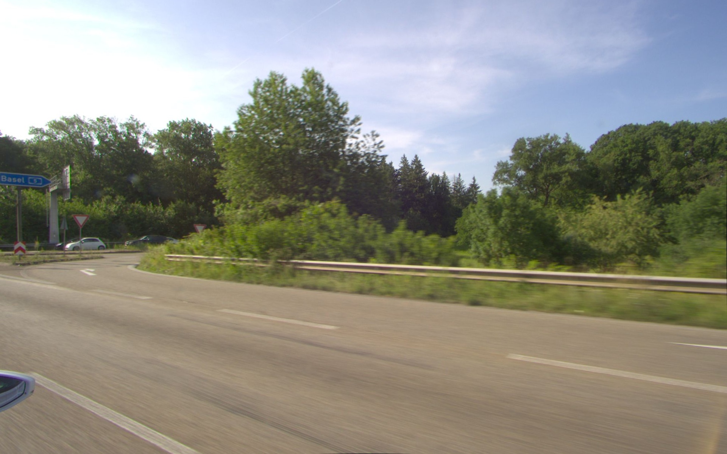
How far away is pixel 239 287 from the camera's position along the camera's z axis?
11.8 metres

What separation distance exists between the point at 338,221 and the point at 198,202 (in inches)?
2768

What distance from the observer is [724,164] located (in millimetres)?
78867

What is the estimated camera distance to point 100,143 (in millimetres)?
65858

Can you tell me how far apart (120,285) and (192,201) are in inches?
2782

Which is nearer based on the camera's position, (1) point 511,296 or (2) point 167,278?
(1) point 511,296

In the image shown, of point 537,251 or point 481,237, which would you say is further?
point 481,237

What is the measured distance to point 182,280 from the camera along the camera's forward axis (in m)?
13.6

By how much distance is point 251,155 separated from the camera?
1967cm

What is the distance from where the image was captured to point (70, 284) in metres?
12.1

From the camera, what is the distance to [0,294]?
9.88m

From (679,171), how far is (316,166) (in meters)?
90.6

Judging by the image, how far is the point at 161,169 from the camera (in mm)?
74223

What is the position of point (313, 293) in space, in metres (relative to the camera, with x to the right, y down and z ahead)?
(-1.43, 1.65, 10.62)

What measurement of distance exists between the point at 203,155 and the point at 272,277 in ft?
226

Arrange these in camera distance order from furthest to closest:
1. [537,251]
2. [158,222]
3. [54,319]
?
[158,222] → [537,251] → [54,319]

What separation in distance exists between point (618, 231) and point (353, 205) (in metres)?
33.9

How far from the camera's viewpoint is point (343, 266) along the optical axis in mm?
11870

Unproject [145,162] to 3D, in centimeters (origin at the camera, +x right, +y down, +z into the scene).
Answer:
(-4105, -1291, 7004)

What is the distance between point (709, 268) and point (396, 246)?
782 centimetres

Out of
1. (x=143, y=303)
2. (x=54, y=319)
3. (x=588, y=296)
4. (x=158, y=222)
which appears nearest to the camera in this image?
(x=54, y=319)

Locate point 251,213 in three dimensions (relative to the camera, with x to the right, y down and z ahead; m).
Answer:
(-5.87, -1.00, 19.42)
